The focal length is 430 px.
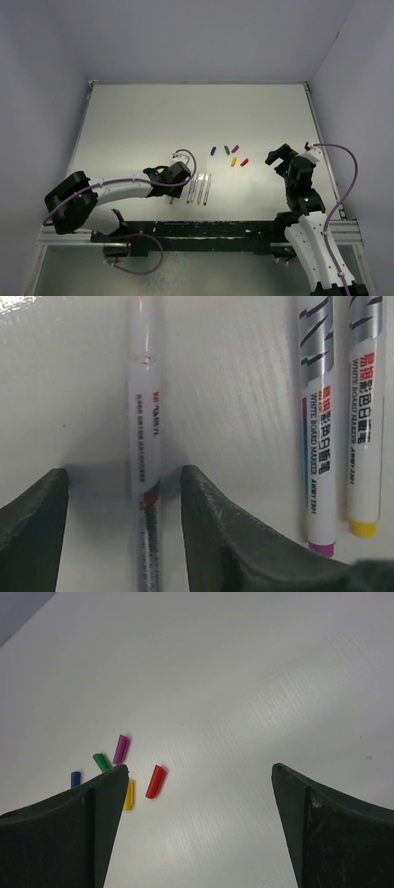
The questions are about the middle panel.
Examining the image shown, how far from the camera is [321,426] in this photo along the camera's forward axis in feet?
0.460

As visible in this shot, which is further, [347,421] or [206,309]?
[347,421]

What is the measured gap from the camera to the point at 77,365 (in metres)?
0.130

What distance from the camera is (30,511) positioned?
9.8cm

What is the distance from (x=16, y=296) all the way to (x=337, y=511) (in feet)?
0.436

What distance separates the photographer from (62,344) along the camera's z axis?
0.415ft

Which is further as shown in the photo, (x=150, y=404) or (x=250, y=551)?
(x=150, y=404)

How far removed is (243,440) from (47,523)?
0.070 metres

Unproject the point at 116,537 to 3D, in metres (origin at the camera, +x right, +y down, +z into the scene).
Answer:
(-0.030, 0.035, 0.159)

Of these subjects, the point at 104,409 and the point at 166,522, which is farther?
the point at 166,522

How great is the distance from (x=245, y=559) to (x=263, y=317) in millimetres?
80

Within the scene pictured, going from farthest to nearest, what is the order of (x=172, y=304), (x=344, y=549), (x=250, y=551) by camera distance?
(x=344, y=549) → (x=172, y=304) → (x=250, y=551)

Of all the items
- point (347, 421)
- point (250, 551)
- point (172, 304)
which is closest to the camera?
point (250, 551)

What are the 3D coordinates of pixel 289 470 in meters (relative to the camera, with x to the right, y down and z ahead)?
(0.032, 0.009, 0.154)

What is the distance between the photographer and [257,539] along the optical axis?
9.0cm

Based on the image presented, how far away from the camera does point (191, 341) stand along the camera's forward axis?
13.1 cm

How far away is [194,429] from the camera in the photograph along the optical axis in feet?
0.471

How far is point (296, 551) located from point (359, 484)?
76 mm

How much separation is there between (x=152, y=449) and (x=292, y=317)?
6.1 cm

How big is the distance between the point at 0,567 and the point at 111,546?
0.289 ft

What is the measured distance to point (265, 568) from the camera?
7.2cm

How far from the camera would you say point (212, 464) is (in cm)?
15.0

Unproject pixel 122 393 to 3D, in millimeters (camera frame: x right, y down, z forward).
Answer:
(-24, -16, 136)
